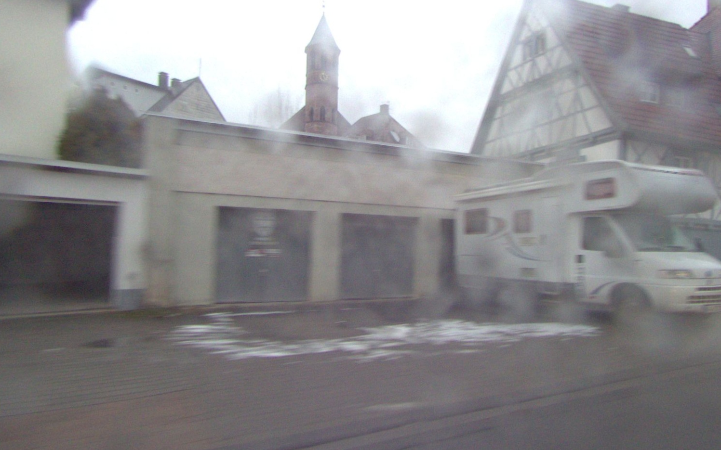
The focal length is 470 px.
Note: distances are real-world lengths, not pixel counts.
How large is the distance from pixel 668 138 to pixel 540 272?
27.7ft

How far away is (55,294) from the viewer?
11025 millimetres

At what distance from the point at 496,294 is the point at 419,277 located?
2.40 metres

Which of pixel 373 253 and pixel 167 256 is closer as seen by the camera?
pixel 167 256

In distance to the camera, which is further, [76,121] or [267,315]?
[76,121]

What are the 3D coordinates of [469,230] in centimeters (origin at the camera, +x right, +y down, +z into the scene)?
(281, 14, 1212)

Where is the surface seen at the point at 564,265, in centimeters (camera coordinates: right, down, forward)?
(407, 78, 940)

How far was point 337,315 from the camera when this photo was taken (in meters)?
9.54

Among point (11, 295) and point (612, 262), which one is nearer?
point (612, 262)

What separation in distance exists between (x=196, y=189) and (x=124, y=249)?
191cm

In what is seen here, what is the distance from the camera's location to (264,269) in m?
11.4

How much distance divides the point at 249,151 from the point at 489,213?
586 cm

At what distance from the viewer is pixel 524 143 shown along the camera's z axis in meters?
18.6

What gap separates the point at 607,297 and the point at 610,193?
71.7 inches

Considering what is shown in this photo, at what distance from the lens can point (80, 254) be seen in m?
14.4

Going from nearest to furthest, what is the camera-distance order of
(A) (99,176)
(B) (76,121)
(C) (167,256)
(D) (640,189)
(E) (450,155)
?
1. (D) (640,189)
2. (A) (99,176)
3. (C) (167,256)
4. (E) (450,155)
5. (B) (76,121)

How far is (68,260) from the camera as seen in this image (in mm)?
14194

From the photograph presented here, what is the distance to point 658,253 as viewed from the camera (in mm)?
8004

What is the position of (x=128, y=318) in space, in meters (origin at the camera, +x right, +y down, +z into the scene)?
(-4.53, 1.77, 9.33)

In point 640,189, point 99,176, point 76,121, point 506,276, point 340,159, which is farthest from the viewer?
point 76,121

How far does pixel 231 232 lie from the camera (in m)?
11.1

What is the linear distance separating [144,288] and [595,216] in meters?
9.01

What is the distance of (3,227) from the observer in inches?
515
